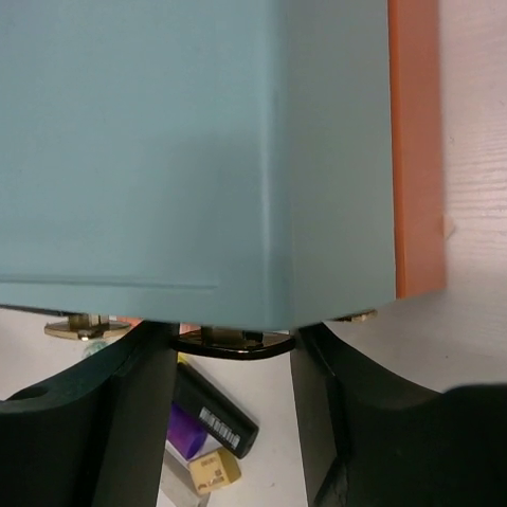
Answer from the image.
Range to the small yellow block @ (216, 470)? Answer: Depth: 27.0 cm.
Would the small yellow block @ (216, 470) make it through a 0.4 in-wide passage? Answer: no
